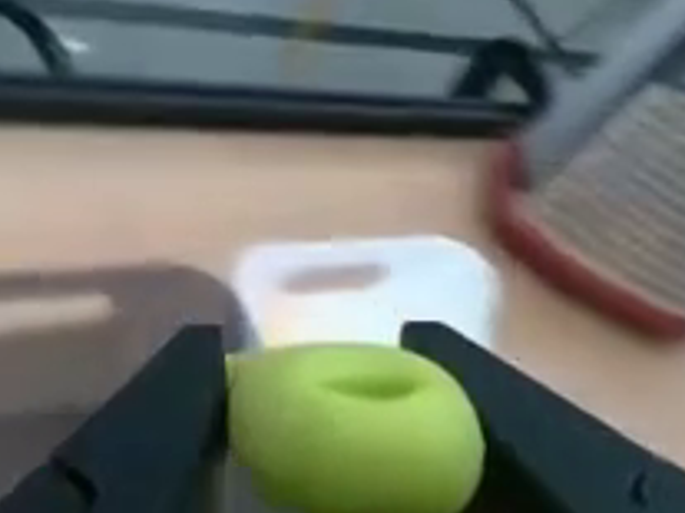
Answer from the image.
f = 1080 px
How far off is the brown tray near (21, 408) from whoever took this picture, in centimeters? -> About 39.9 cm.
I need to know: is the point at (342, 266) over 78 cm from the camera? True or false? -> False.
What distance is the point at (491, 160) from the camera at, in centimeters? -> About 70.8 cm.
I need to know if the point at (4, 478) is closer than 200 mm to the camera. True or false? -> False.
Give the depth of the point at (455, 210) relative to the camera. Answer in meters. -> About 0.650 m.
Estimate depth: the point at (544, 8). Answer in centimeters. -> About 330.3 cm.
